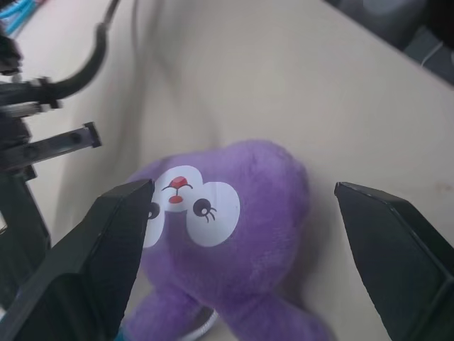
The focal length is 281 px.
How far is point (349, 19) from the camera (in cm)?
18.3
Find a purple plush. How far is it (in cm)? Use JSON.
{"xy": [234, 241], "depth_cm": 11.1}
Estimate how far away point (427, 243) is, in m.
0.063
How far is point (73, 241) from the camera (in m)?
0.062
